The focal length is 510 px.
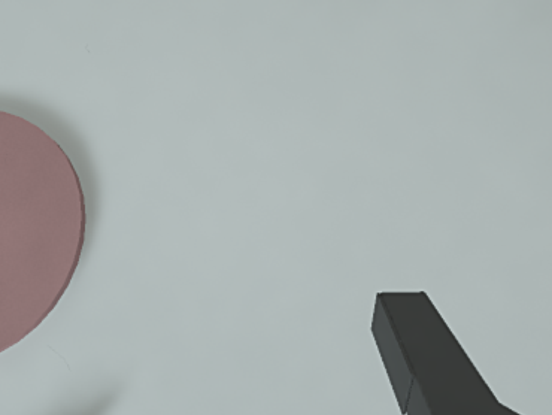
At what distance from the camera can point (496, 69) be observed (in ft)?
0.61

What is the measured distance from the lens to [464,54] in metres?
0.19

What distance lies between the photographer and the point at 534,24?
0.19m

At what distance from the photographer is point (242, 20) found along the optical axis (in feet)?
0.64

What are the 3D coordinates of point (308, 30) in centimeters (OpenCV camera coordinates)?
(1.2, -6.7, 19.2)

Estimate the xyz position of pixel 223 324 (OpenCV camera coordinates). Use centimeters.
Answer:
(-1.7, 3.8, 16.7)

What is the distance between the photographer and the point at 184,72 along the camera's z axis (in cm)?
19.0

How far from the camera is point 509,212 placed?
17.3 centimetres

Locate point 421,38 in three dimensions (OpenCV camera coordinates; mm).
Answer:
(53, -62, 190)

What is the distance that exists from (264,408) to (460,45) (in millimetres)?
143

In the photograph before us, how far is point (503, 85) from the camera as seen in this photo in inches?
7.26

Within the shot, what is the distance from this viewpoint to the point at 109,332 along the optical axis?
0.547ft

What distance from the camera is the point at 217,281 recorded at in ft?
0.56
